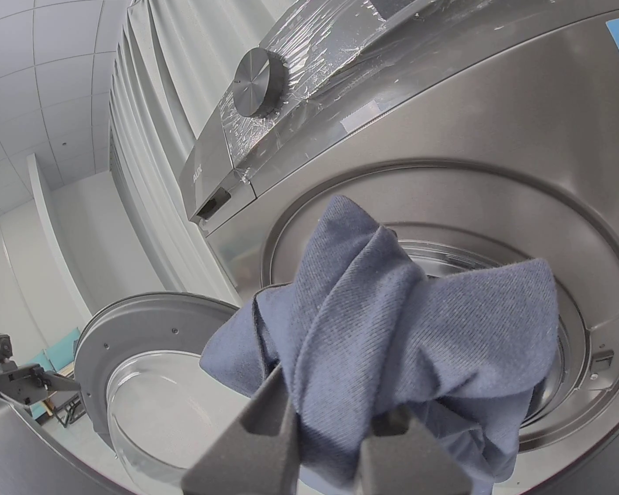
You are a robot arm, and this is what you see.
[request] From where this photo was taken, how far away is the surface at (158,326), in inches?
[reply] Approx. 11.4 inches
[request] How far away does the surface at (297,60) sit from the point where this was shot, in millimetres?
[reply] Approx. 134 millimetres
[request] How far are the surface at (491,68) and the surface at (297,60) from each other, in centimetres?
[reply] Approx. 12.8 centimetres
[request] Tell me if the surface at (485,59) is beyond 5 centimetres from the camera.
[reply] Yes
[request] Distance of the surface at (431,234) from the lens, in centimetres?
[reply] Approx. 15.4 centimetres
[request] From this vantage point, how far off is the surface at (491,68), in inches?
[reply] Approx. 2.9 inches
